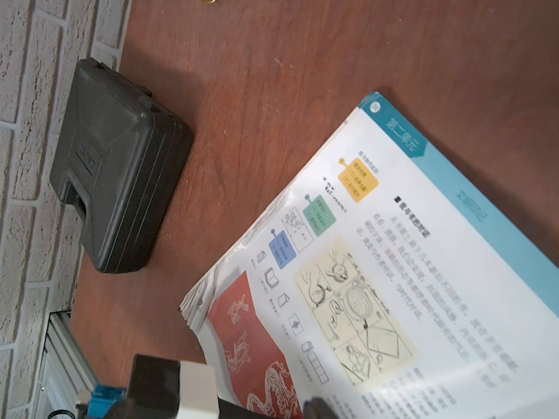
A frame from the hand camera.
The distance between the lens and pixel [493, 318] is 201 mm.
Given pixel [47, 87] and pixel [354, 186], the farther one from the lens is pixel [47, 87].
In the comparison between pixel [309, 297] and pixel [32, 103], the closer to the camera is pixel [309, 297].
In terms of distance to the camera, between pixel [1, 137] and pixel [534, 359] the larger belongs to pixel [1, 137].
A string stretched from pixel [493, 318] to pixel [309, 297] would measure 113 mm.
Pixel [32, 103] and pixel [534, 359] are 629 mm apart.
